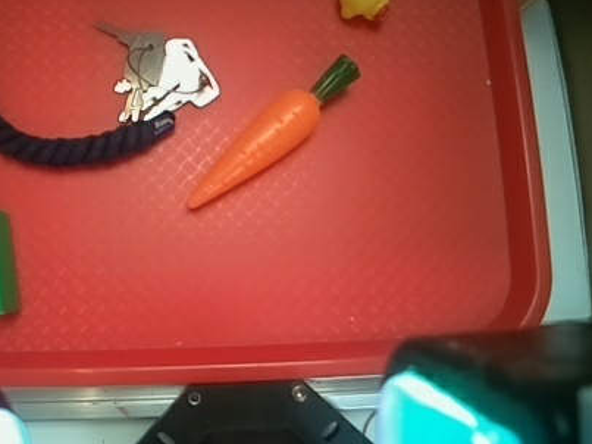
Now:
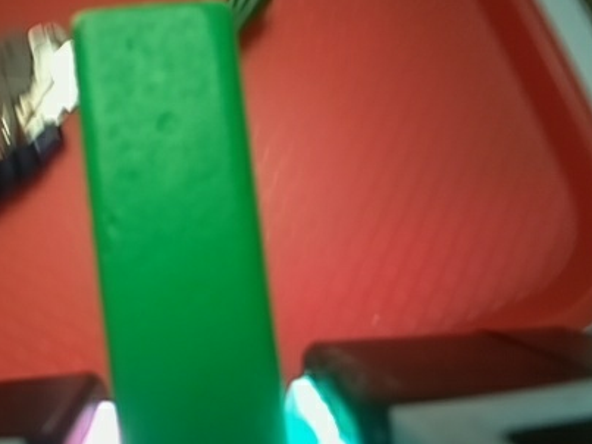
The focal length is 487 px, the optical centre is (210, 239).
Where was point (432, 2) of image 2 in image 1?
[463, 110]
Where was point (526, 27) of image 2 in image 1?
[521, 152]
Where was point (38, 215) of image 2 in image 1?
[139, 176]
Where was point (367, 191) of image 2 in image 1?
[374, 231]
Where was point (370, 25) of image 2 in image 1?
[414, 113]
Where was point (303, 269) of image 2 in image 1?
[314, 271]
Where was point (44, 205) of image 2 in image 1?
[146, 170]
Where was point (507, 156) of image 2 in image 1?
[476, 237]
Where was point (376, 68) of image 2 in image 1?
[408, 146]
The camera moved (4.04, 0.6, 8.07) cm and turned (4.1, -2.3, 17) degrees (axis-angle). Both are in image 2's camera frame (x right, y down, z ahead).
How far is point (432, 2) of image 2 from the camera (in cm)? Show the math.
Same point in image 1: (463, 110)
Lens distortion: too large to triangulate
Depth ≈ 22.4 cm
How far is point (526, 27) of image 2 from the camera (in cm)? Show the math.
Same point in image 1: (521, 152)
Lens distortion: too large to triangulate
Depth ≈ 20.4 cm
